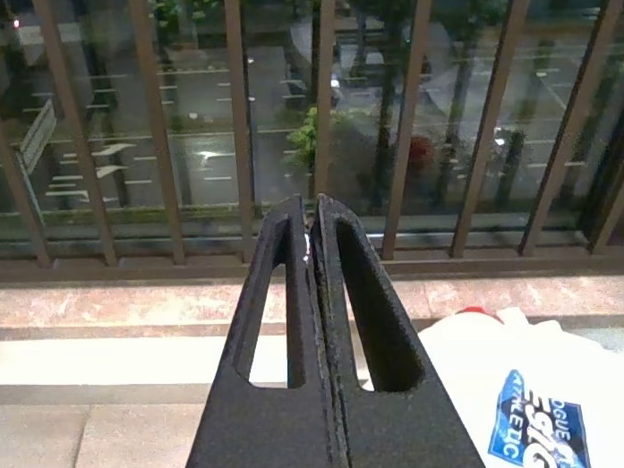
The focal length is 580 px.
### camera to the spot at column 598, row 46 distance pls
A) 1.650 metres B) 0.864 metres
B)

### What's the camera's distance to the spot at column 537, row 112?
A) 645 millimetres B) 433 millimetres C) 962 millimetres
C)

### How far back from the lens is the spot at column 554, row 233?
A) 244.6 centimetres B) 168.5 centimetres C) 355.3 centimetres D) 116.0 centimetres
D)

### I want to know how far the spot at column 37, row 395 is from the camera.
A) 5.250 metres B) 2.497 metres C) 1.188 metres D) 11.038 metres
C)

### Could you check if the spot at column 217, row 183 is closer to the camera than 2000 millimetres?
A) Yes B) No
A)

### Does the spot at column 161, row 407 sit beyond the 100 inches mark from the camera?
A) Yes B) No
B)

